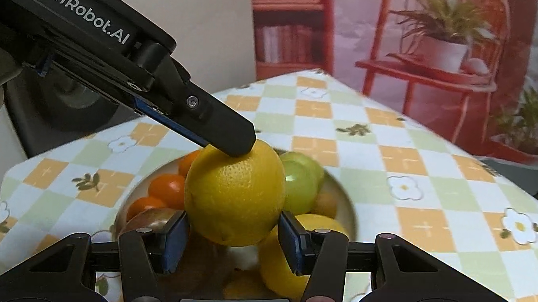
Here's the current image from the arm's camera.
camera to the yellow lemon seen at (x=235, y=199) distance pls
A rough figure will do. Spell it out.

twelve centimetres

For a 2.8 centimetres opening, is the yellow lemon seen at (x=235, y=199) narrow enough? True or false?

false

